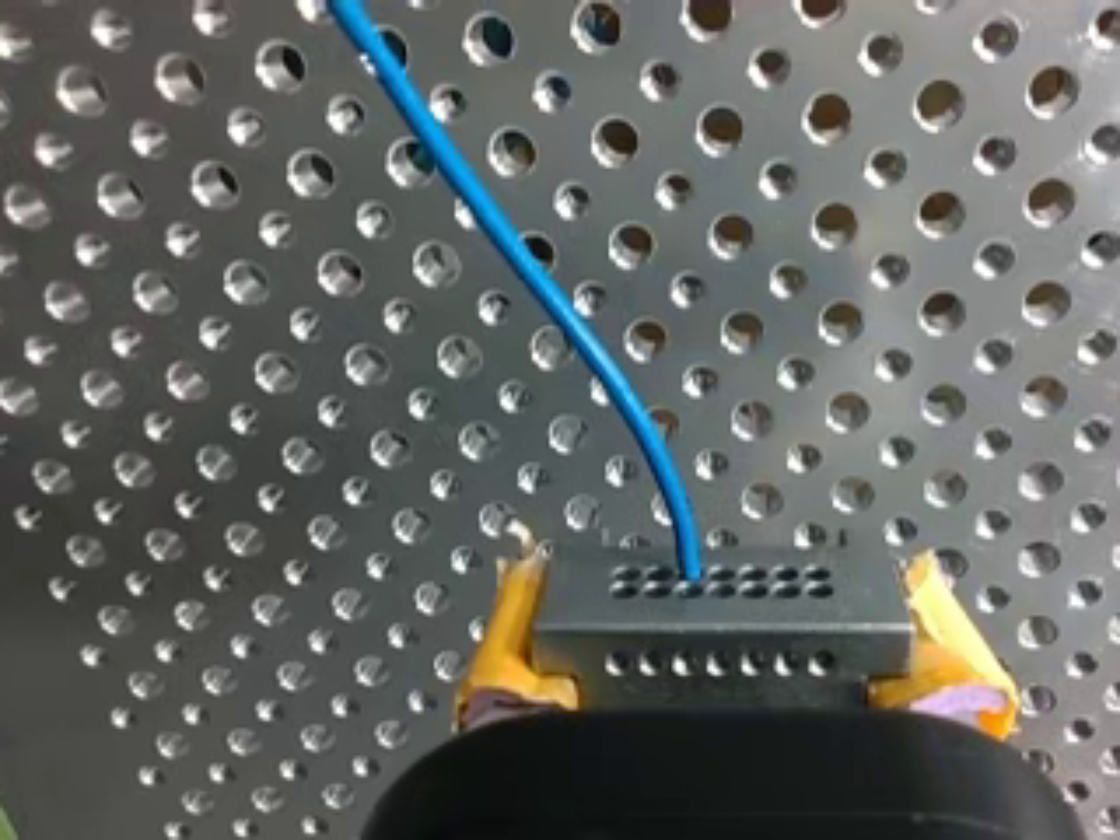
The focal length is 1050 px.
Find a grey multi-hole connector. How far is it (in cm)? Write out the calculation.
Pixel: (775, 635)
Endpoints: (537, 626), (911, 626)
Span in pixels = 911 - 537 = 374 px
Real span ~ 4.3 cm
Depth = focal length * real span / span in pixels = 1050 * 4.3 / 374 = 12.1 cm
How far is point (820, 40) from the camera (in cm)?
19.0
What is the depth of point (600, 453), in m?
0.231
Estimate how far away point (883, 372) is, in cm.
22.0
